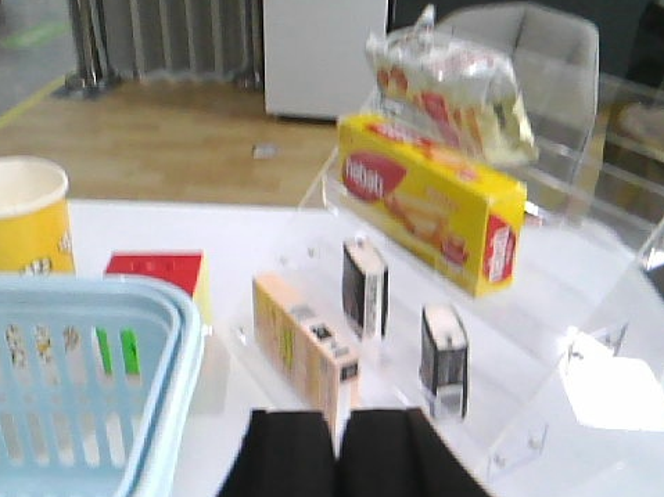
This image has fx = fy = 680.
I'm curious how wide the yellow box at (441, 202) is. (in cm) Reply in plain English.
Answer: It measures about 8.8 cm.
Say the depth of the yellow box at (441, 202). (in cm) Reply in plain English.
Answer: Roughly 51.2 cm.
